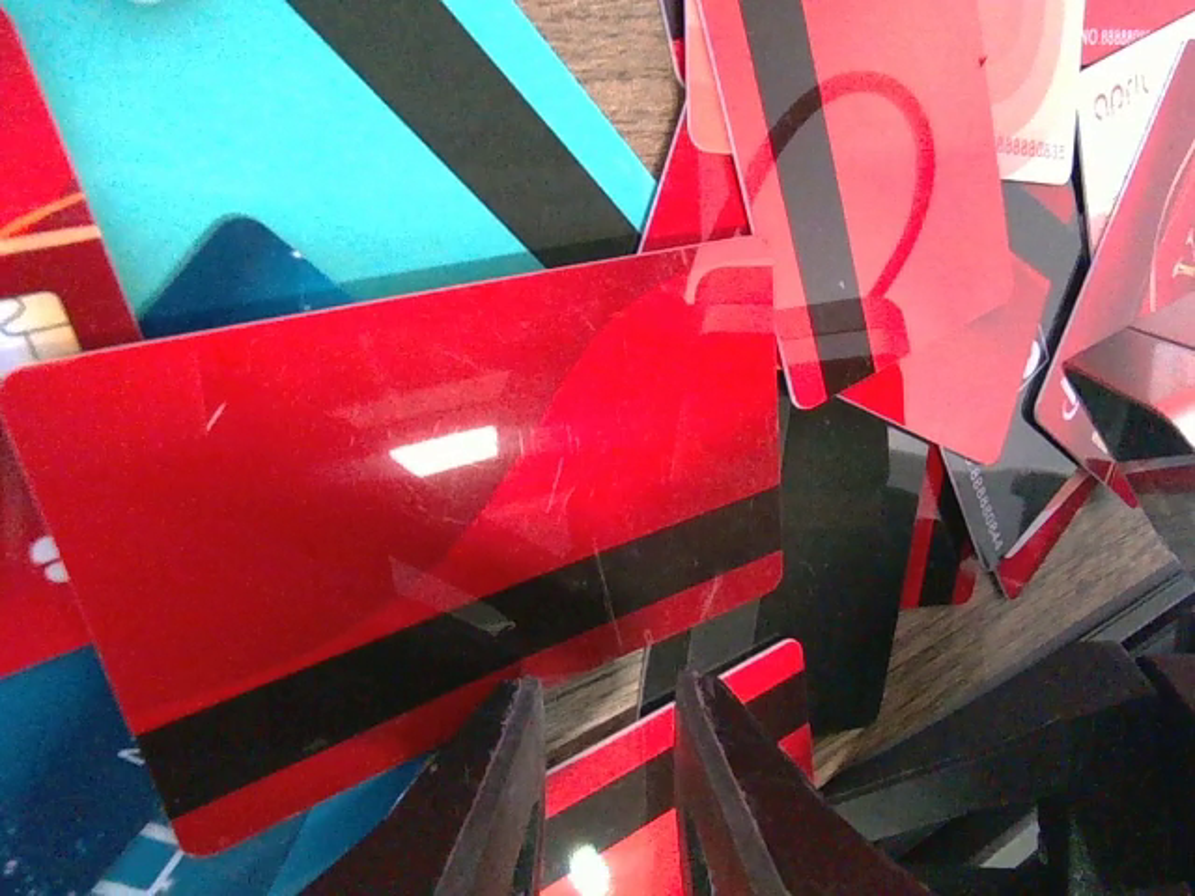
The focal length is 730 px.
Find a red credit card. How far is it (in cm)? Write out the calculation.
Pixel: (379, 508)
Opposite edges: (88, 622), (773, 344)
Size in pixels = √((773 − 88)² + (622 − 344)²) = 739 px
Real size ≈ 8.6 cm
Distance from the camera = focal length × real size ÷ size in pixels = 730 × 8.6 ÷ 739 = 8.5 cm
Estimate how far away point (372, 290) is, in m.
0.08
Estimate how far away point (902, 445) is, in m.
0.12
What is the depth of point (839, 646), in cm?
12.7
